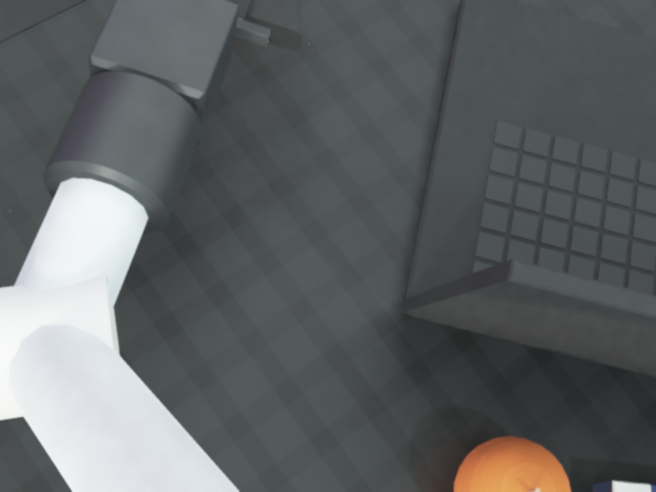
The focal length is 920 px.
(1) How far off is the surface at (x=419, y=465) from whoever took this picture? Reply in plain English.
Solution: I'd say 505 millimetres.
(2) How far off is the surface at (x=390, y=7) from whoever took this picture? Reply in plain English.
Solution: I'd say 599 millimetres.
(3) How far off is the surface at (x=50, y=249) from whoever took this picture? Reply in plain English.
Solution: I'd say 377 millimetres.
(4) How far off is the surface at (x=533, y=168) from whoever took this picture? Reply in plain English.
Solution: I'd say 561 millimetres.
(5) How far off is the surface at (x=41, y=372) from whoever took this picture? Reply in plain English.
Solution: I'd say 334 millimetres.
